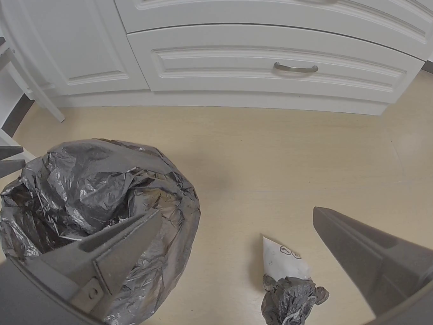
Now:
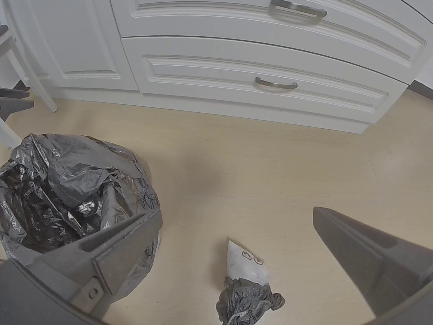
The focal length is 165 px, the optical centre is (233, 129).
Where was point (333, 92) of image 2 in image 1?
[353, 72]
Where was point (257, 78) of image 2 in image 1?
[276, 64]
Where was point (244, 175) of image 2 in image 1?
[270, 167]
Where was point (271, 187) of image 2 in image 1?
[299, 177]
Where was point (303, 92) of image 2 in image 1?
[323, 75]
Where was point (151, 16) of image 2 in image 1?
[158, 6]
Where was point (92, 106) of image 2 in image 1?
[101, 111]
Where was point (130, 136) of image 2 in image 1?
[145, 138]
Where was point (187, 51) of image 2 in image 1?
[200, 40]
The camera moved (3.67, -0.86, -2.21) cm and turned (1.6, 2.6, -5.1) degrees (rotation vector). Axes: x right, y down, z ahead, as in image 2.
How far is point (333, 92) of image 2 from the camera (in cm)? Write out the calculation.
Match in image 1: (353, 72)
Lens distortion: too large to triangulate
Depth: about 39.8 cm
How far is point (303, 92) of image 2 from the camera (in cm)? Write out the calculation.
Match in image 1: (323, 75)
Lens distortion: too large to triangulate
Depth: about 42.1 cm
